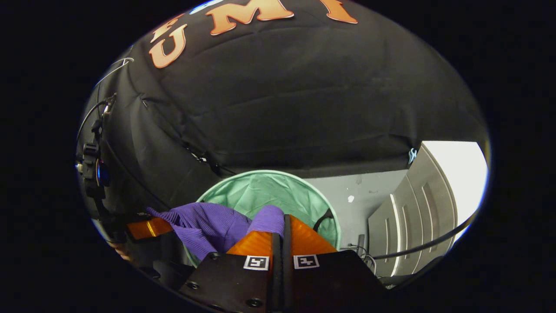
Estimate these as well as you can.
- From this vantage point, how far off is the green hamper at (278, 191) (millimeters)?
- approx. 428 millimeters
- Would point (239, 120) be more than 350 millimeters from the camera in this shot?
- yep
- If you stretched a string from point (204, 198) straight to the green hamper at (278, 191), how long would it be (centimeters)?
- approx. 22.6 centimeters
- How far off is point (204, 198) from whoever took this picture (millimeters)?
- approx. 339 millimeters
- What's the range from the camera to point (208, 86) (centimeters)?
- approx. 53.2 centimeters
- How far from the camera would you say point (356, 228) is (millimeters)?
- approx. 610 millimeters
